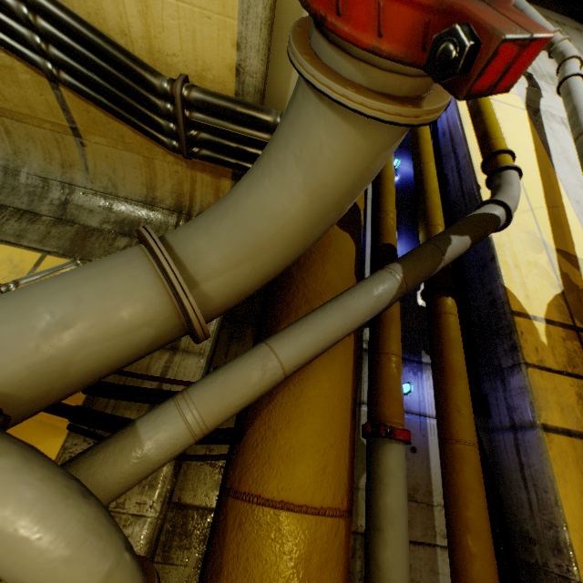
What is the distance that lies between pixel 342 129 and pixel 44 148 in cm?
218

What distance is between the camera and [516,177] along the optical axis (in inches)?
115

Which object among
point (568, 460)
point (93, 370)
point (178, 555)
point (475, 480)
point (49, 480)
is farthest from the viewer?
point (568, 460)

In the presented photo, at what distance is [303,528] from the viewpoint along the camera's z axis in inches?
52.2

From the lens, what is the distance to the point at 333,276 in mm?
2043

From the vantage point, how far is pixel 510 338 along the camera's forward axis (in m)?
2.50

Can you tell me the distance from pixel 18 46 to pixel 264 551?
2659mm

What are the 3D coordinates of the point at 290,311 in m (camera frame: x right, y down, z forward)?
(-0.01, 0.13, 1.90)

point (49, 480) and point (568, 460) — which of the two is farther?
point (568, 460)

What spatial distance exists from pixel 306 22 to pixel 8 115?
81.3 inches

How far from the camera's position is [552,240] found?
3213 mm

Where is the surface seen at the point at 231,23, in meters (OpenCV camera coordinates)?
(-0.27, -1.22, 1.32)

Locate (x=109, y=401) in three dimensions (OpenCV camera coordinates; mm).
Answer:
(-1019, 615, 1634)

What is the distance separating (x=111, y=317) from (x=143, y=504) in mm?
1000

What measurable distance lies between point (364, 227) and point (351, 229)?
1091 mm

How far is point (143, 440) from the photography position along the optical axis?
1247 mm

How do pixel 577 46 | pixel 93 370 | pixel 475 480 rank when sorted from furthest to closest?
pixel 577 46, pixel 475 480, pixel 93 370

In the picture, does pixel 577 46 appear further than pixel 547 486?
Yes

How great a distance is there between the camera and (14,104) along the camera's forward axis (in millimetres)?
1828

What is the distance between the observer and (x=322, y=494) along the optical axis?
142cm

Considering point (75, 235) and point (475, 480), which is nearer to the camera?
point (475, 480)

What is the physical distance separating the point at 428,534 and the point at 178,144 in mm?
3085

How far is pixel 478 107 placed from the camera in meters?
3.62
